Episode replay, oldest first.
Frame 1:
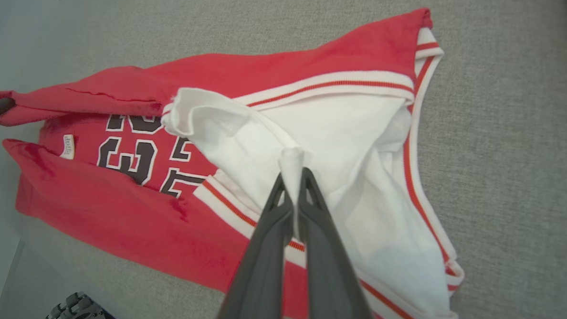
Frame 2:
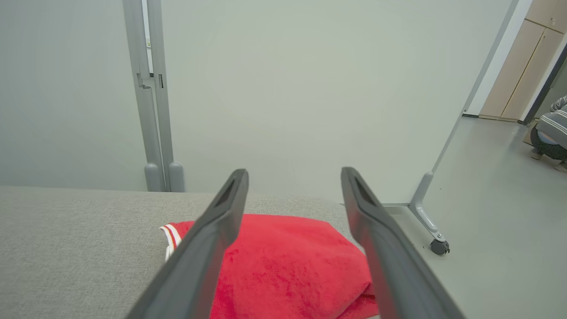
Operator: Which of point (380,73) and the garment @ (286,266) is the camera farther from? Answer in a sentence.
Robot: Point (380,73) lies farther out.
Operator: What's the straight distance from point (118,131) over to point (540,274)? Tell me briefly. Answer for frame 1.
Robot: Estimated: 12.7 in.
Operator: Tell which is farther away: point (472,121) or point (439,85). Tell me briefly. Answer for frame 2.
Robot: Looks like point (472,121).
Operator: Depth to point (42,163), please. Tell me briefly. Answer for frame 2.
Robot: Roughly 23.4 in.
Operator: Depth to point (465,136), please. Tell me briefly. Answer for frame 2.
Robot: About 87.5 in from the camera.
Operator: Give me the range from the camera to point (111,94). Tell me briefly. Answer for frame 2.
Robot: Close to 21.8 in.
